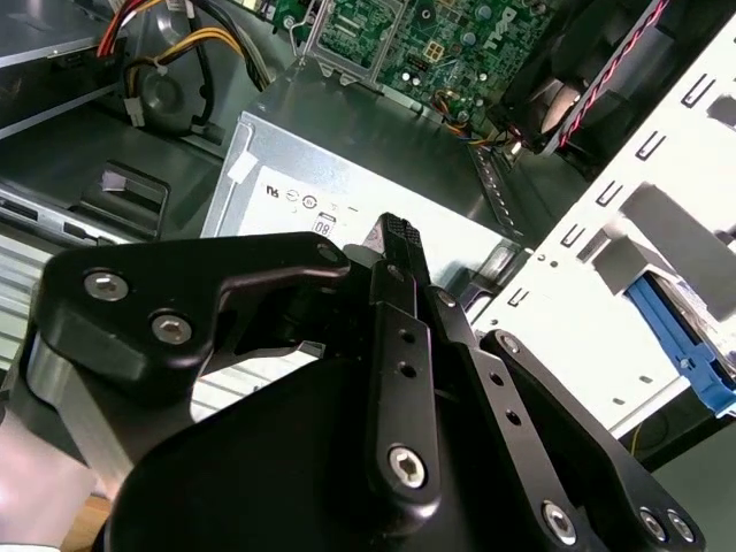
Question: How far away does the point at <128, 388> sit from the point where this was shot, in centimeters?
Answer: 6.8

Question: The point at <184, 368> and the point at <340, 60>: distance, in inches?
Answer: 10.4

